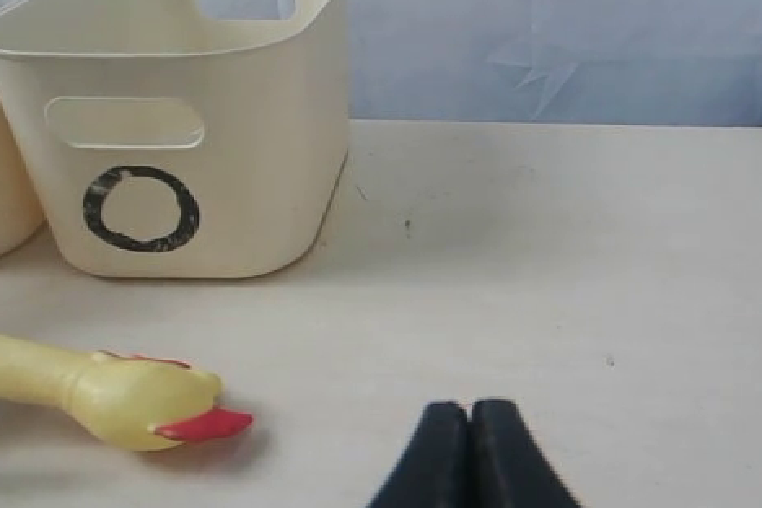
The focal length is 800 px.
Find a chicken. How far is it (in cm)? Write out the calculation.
Pixel: (140, 404)
Edges: (91, 433), (105, 352)
Span in the image = sqrt((105 - 91)^2 + (433 - 352)^2) = 82 px
Actual span: about 3.8 cm
Distance from the camera = focal length * actual span / span in the image = 800 * 3.8 / 82 = 37.1 cm
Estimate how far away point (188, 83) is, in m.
0.404
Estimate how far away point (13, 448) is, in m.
0.375
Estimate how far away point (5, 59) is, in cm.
40.6
